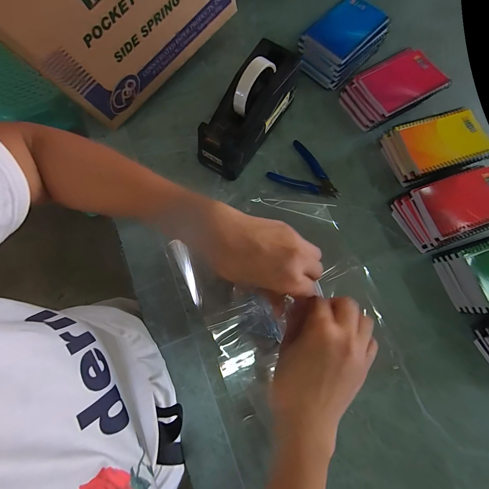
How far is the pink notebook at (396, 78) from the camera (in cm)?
47.6
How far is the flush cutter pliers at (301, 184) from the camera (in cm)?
47.1
